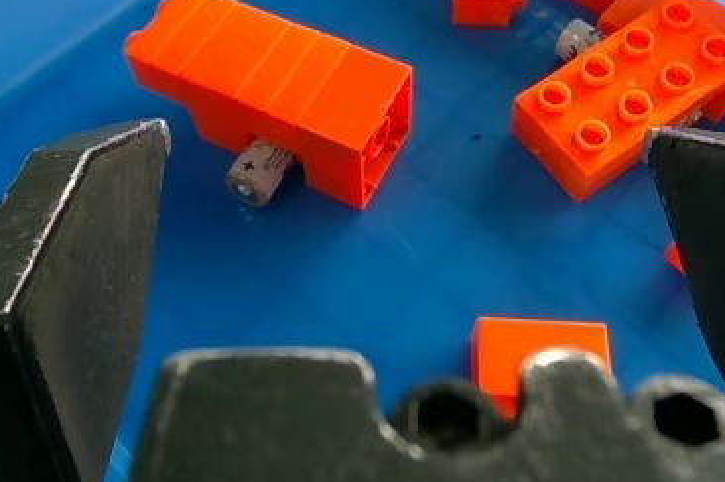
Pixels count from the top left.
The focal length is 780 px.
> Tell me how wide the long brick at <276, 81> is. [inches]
1.6
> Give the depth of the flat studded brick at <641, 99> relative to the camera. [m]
0.211
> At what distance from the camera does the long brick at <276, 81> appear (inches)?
8.0
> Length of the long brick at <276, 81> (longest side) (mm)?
78
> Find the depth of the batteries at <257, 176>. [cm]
20.6
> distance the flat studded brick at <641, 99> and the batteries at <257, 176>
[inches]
4.2
